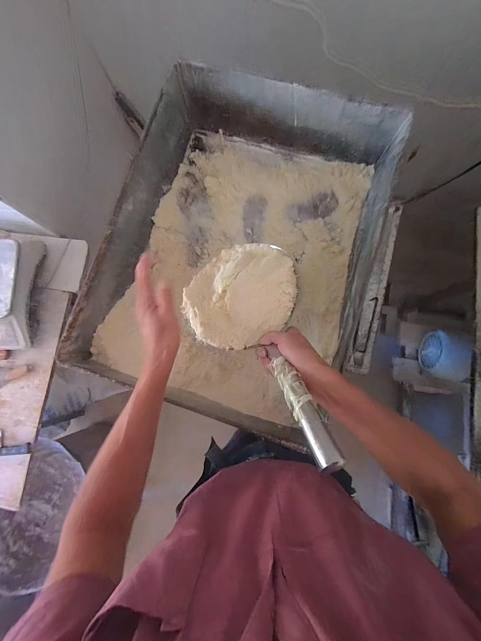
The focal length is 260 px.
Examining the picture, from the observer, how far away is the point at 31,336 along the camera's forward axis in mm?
769

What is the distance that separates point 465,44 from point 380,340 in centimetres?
114.9

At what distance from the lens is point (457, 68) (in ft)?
2.907

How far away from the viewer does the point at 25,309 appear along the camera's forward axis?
737 mm

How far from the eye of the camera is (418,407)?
128.4cm

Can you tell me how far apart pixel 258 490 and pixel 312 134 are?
76.2cm

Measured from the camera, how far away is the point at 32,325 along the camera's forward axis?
30.30 inches

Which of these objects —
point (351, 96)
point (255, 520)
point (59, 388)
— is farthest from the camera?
point (59, 388)

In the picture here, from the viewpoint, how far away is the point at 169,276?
68.1cm

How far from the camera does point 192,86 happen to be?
61.0 centimetres

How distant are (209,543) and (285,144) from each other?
86.4 cm

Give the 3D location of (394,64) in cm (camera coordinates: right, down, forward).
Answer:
(61.1, -101.3, 102.4)

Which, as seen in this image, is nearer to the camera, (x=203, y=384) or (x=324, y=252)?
(x=203, y=384)

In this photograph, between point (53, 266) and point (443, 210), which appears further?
point (443, 210)

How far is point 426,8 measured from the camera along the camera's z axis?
2.894 feet

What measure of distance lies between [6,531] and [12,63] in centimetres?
157.4

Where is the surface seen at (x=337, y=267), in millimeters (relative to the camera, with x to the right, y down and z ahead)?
(239, -131, 636)

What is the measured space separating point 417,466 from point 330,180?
670 millimetres

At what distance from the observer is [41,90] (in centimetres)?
69.3

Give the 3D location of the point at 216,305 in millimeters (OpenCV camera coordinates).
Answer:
(-47, -29, 510)

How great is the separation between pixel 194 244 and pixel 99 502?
580mm

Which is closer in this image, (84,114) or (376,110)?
(376,110)

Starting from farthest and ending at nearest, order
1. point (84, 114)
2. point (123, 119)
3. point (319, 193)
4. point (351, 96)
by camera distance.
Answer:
point (123, 119)
point (84, 114)
point (319, 193)
point (351, 96)
